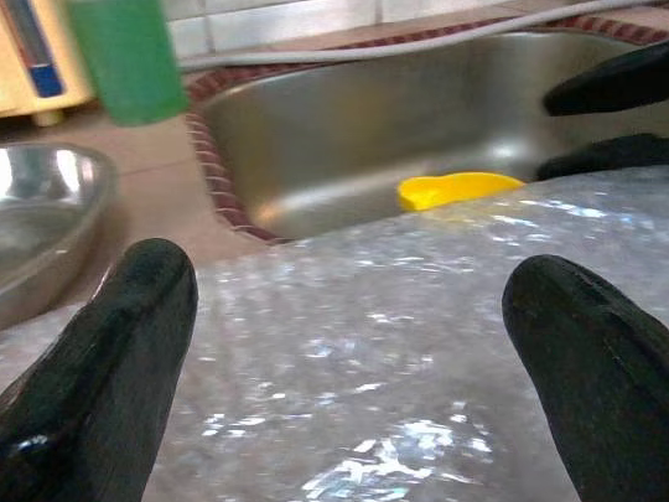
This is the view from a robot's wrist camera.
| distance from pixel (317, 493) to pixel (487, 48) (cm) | 52.3 |
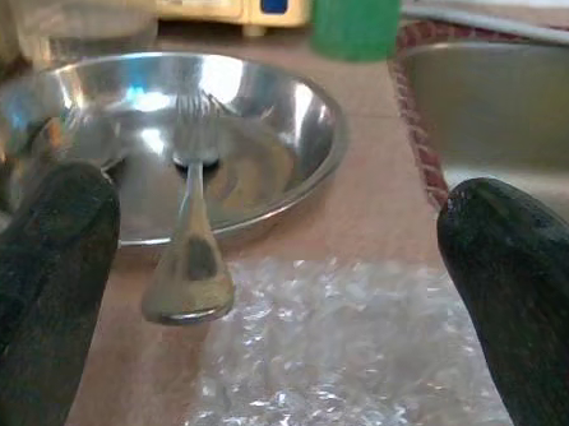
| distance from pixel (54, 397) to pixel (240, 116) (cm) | 20.3 |
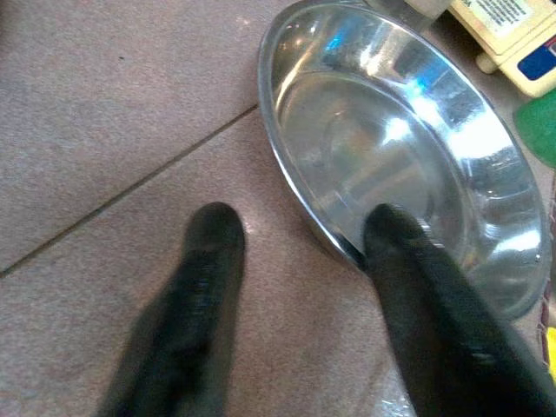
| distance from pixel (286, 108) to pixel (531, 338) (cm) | 17.7 |
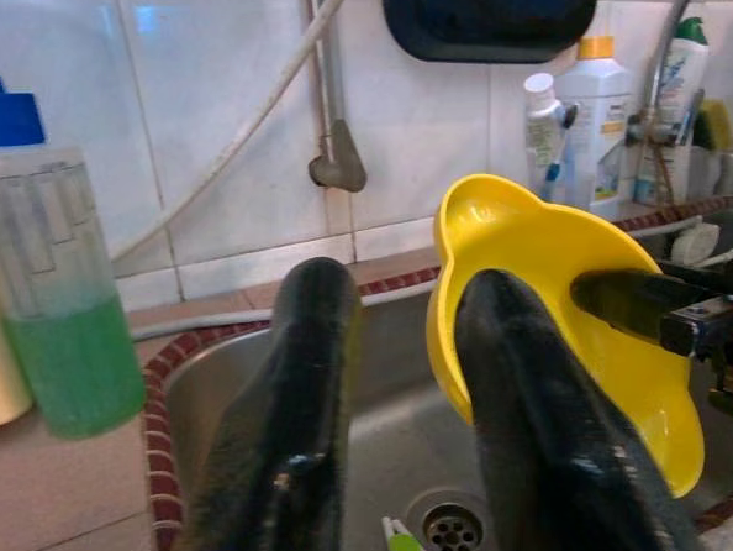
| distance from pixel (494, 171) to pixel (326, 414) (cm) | 61.3 |
